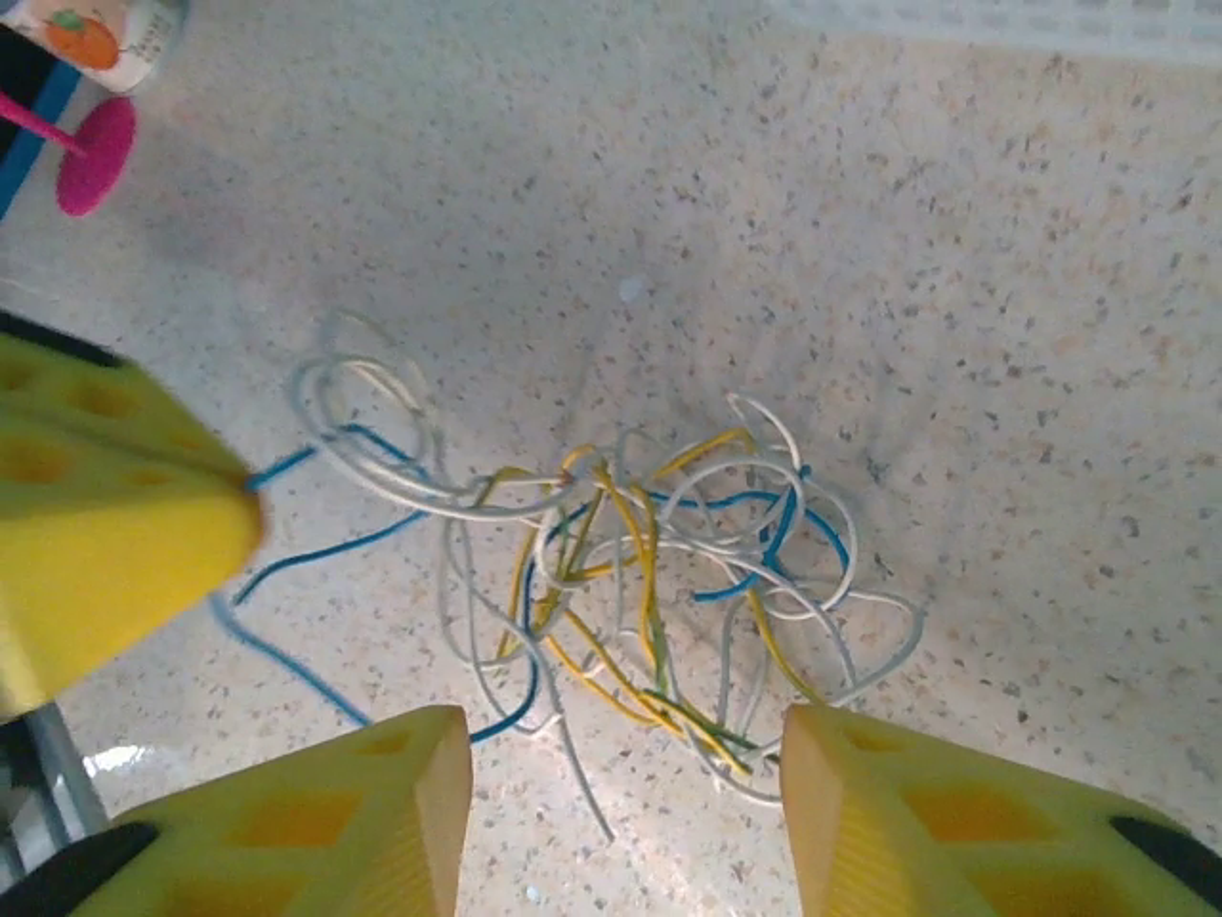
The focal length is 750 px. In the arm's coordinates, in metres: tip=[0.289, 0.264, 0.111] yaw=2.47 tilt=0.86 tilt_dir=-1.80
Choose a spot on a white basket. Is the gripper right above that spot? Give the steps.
White basket: at (1169, 29)
Where the gripper would land: (812, 719)
Error right in the image ≈ 0.091 m
Error up in the image ≈ 0.135 m
Image right, in the arm's axes = (cos(yaw), sin(yaw)) = (cos(2.47), sin(2.47)) = (-0.783, 0.622)
Image up, in the arm's axes = (-sin(yaw), cos(yaw)) = (-0.622, -0.783)
Move = error right × image right + error up × image up = 0.091 × (-0.783, 0.622) + 0.135 × (-0.622, -0.783) = (-0.155, -0.049) m
Target = tip + move = (0.289, 0.264) + (-0.155, -0.049) = (0.134, 0.215) m
Distance to move = √((-0.155)² + (-0.049)²) = 0.163 m
Lined up (within 0.02 m)? 0.163 ≥ 0.02, so no
